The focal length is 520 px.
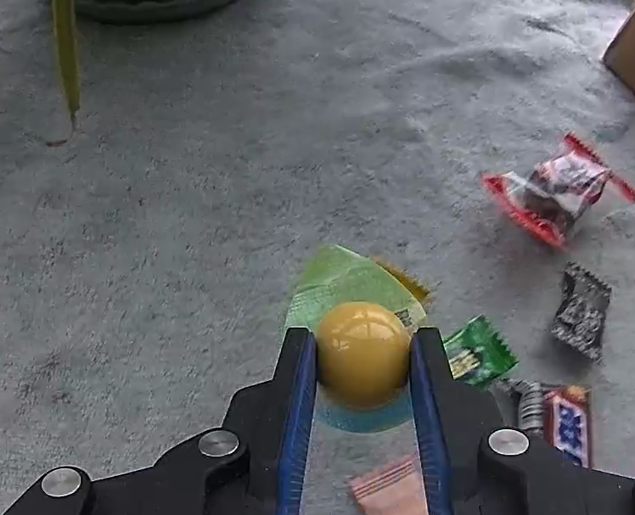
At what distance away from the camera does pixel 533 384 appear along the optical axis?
0.174 m

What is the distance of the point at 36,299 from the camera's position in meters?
0.167

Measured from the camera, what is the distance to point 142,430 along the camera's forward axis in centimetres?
15.6

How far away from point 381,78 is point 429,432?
0.695ft

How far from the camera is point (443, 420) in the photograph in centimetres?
8.8

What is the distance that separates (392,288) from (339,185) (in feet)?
0.293

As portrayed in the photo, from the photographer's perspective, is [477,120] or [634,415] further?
[477,120]

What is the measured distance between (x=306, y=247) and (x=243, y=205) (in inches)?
1.19

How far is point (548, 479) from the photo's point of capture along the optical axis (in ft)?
0.223

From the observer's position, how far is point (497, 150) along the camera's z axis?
0.828 ft

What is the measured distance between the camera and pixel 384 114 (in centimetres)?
24.5

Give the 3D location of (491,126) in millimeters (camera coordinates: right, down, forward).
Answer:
(92, -69, 261)

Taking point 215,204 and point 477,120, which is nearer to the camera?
point 215,204

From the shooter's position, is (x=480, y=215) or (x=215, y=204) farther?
(x=480, y=215)

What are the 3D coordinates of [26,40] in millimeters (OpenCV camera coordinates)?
(-154, -107, 224)

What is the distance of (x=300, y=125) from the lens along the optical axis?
23.2 centimetres

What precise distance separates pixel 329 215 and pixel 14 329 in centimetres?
13.0

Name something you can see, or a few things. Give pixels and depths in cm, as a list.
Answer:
- round yellow candy [362, 355]: 12.1 cm
- grey blanket [33, 282]: 17.0 cm
